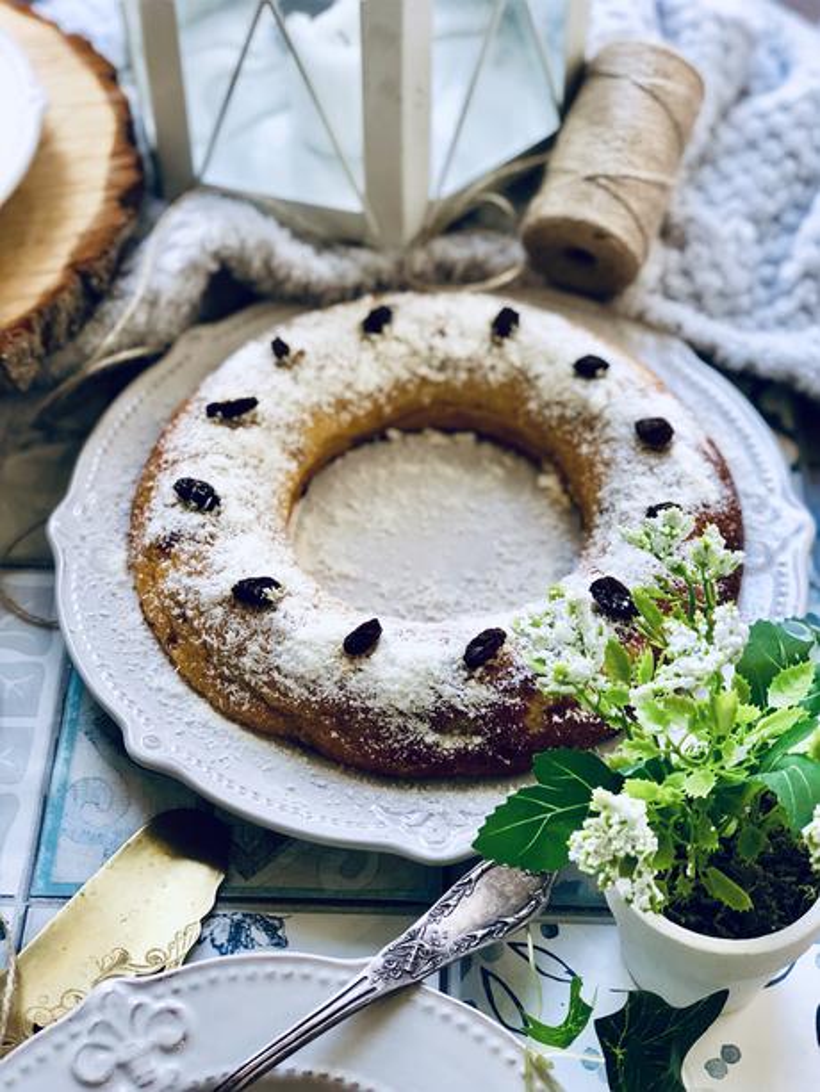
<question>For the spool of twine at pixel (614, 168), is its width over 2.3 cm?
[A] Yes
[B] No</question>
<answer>A</answer>
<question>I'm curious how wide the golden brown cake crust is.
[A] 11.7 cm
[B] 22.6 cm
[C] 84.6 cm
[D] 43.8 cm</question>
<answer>B</answer>
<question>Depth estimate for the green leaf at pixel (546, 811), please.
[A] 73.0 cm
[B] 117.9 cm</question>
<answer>A</answer>
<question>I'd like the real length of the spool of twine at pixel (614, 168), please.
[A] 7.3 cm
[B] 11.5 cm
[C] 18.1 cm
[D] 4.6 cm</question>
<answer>B</answer>
